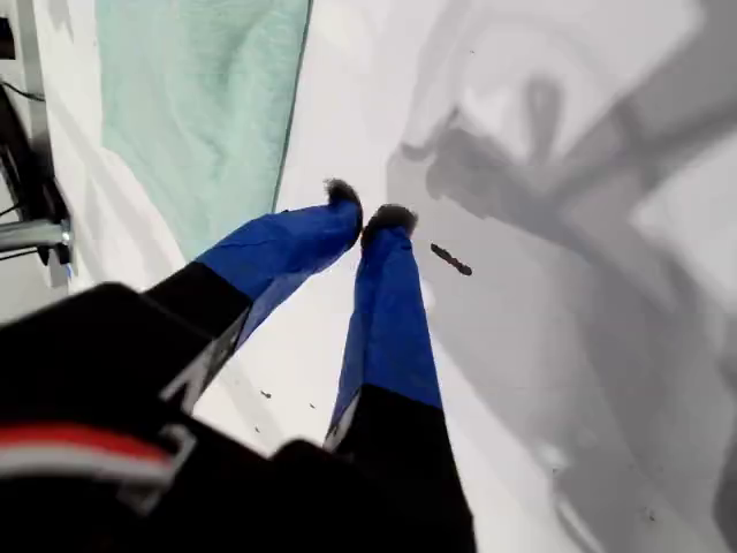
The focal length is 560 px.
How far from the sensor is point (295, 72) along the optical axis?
209 millimetres
